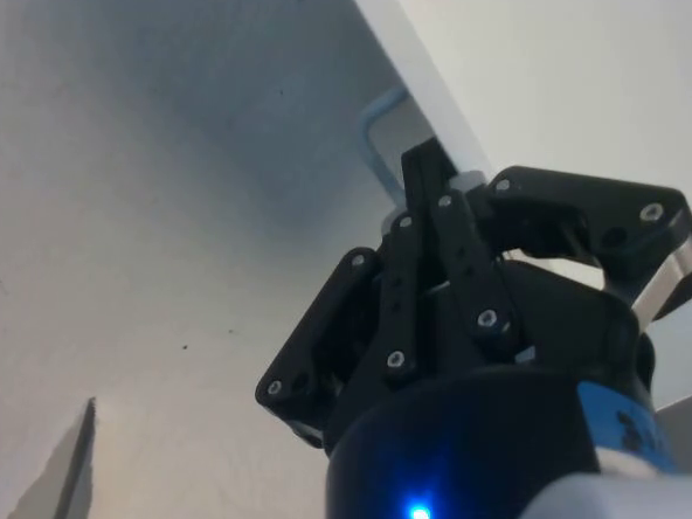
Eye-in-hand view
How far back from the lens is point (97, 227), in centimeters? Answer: Approximately 45.8 centimeters
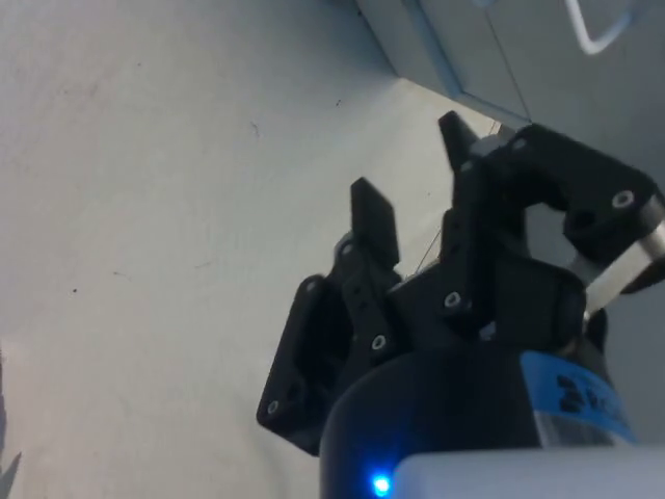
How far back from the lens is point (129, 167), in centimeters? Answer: Approximately 49.8 centimeters
